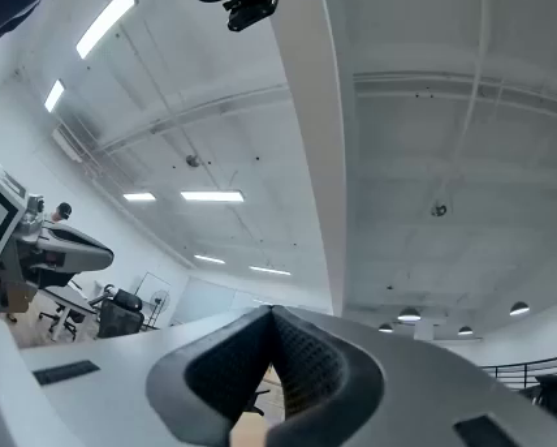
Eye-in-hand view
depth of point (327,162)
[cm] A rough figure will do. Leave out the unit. 109
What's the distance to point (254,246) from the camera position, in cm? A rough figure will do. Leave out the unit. 584
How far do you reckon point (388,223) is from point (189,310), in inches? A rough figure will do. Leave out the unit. 241
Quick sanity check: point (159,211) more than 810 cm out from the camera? no
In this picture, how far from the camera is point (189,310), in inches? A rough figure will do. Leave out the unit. 228
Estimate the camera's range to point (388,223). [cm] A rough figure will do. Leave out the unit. 334
